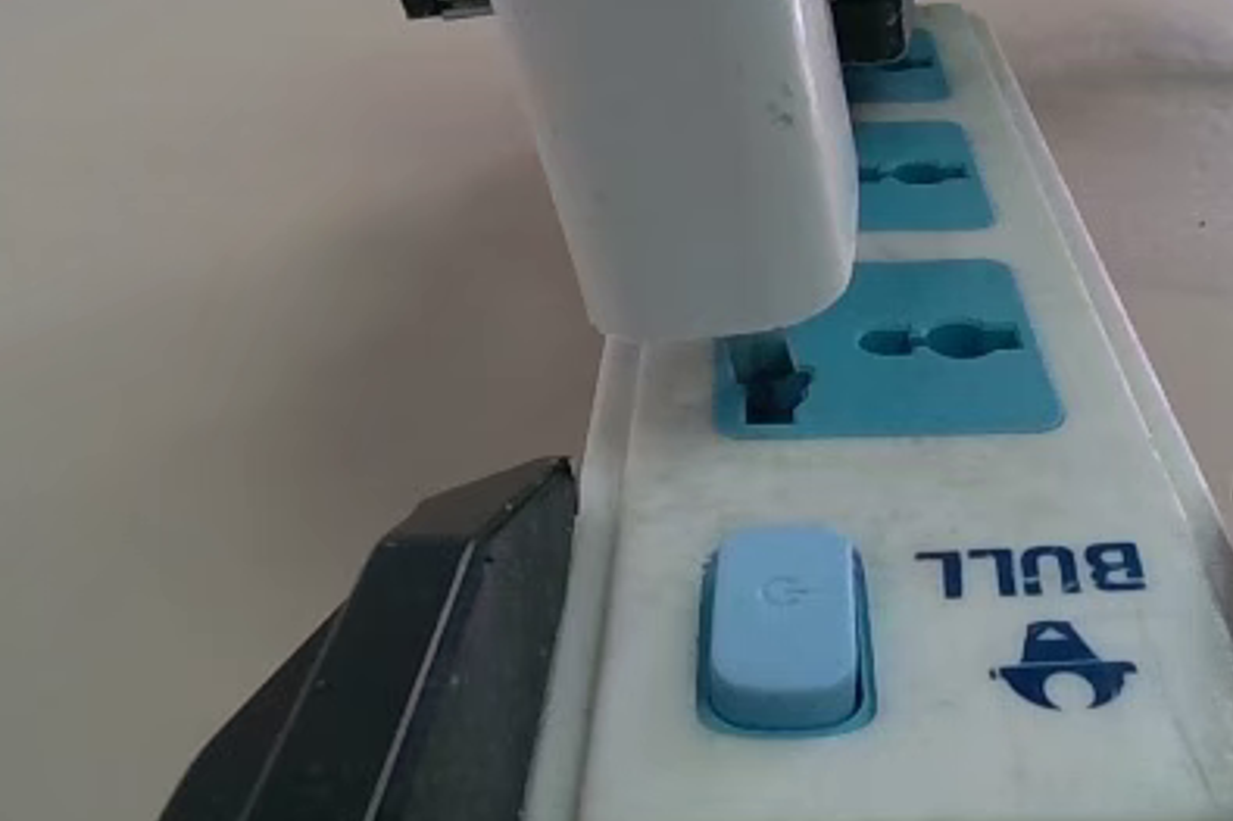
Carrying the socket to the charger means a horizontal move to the left in the frame.
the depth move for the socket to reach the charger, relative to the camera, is closer
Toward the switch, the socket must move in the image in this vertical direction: down.
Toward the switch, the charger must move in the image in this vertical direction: down.
